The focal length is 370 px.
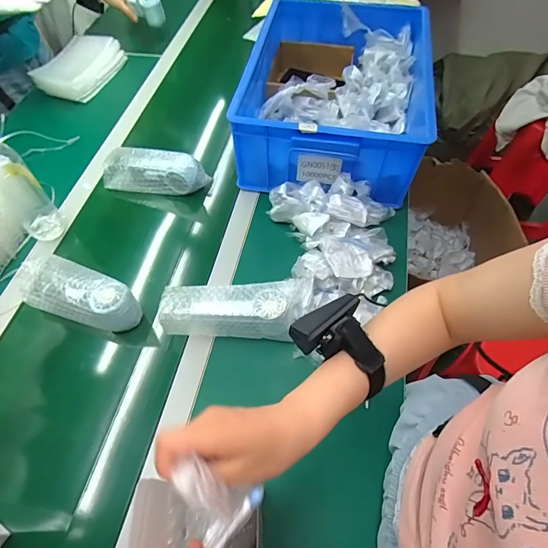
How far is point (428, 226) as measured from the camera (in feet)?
4.958

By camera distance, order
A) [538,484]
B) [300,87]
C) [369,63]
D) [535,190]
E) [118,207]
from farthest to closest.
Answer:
[535,190]
[118,207]
[369,63]
[300,87]
[538,484]

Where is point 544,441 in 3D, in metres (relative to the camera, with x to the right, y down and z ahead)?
(0.148, 0.092, 0.201)

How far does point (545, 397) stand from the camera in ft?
0.689

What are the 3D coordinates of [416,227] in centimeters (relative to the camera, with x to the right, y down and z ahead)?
(57.3, -18.5, 150.9)

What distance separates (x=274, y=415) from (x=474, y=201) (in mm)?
1330

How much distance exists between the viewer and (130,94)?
1.076 meters

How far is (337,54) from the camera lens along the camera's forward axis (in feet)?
3.027

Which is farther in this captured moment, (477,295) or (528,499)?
(477,295)

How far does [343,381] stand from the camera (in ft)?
1.012

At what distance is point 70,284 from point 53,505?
577mm

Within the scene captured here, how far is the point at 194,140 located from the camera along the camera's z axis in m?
1.629

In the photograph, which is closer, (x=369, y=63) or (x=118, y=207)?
(x=369, y=63)

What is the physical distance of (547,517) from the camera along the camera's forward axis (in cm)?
18.8

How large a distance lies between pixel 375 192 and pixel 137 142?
1225 mm

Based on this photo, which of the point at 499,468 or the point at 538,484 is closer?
the point at 538,484

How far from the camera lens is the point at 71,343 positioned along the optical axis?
2.780 ft

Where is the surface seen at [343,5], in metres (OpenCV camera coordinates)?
(0.147, -0.573, 0.821)

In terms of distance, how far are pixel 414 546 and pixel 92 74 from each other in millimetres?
1151

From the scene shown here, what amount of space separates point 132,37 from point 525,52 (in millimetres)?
1546

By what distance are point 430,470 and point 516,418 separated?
0.149 meters

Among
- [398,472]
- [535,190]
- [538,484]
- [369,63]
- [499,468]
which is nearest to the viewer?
[538,484]

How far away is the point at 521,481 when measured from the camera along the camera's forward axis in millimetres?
205
